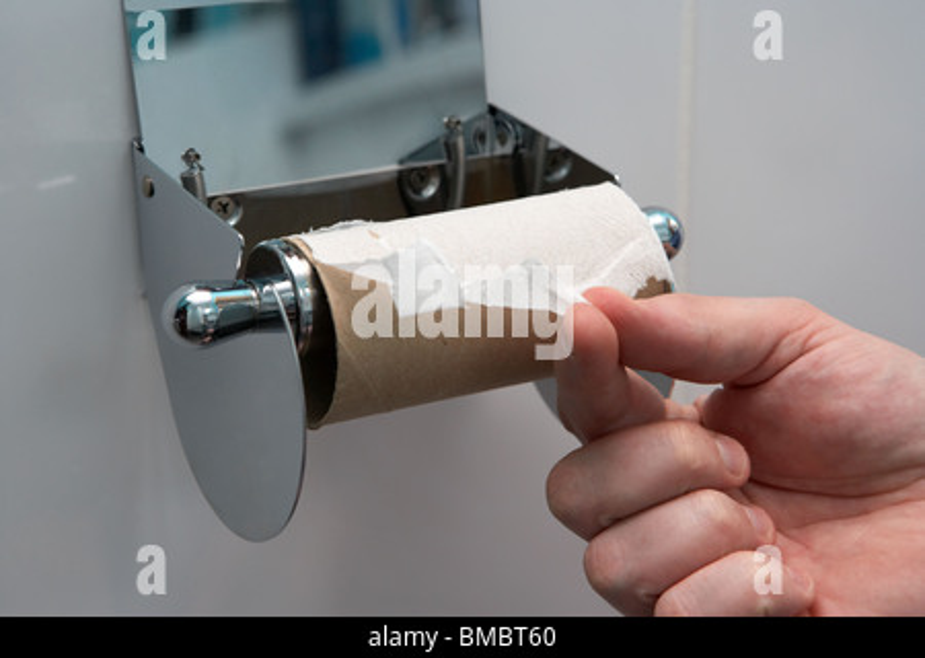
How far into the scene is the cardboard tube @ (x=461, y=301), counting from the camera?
around 42.3 cm
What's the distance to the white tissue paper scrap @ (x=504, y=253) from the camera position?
around 43.2 cm
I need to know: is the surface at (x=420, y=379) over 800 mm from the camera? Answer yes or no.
no
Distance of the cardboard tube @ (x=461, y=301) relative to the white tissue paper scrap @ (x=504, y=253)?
around 1.9 cm
